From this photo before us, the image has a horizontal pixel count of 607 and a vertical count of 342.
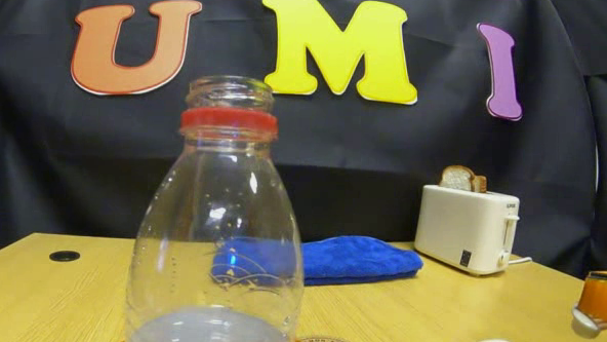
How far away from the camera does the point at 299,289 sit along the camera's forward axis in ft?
0.333

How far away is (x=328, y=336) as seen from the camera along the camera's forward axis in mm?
282

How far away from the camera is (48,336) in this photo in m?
0.185

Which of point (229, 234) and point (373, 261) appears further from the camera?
point (373, 261)

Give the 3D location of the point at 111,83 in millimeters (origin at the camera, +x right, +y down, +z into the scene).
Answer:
(-370, -216, 561)

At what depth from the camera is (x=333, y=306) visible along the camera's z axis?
36.0cm

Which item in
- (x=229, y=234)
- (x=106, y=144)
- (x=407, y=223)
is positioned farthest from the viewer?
(x=407, y=223)

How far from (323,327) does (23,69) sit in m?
0.801

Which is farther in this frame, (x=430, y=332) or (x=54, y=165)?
(x=54, y=165)

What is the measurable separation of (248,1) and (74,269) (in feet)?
2.256

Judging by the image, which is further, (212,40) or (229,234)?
(212,40)

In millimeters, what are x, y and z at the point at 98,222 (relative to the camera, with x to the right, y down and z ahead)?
(-401, 109, 549)

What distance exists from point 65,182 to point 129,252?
24.1cm

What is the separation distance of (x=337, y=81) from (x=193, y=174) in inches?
24.59

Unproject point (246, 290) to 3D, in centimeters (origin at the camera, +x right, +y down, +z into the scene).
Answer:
(-1.5, 3.8, 8.6)

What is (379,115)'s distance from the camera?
691mm

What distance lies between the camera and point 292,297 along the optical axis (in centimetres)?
9.7

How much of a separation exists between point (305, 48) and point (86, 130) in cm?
48.6

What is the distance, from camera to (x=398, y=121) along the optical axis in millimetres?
702

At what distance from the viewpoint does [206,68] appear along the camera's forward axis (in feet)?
1.994

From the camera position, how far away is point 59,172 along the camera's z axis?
526 millimetres

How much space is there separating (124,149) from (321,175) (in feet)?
1.261

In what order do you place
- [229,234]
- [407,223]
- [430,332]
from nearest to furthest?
[229,234]
[430,332]
[407,223]
